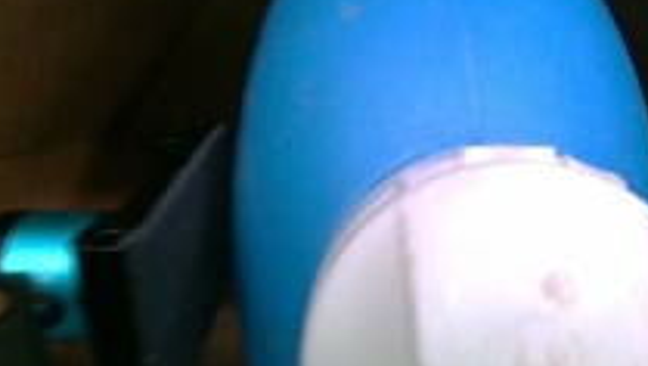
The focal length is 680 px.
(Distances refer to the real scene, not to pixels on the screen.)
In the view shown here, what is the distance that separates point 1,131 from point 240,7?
0.336 ft

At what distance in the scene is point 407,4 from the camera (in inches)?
2.98

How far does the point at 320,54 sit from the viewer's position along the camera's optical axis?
78mm

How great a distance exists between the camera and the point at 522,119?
70mm

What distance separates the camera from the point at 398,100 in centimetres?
7.2

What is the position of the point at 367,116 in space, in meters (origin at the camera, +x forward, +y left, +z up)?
(0.072, -0.005, 0.007)

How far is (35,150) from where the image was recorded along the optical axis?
0.154 meters

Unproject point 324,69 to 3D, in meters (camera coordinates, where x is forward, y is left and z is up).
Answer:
(0.077, 0.000, 0.013)

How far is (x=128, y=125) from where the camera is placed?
217 millimetres

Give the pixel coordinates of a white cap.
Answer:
(451, 169)

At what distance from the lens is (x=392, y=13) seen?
0.248 feet

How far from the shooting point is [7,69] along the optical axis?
0.116m

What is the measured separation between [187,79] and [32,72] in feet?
0.315
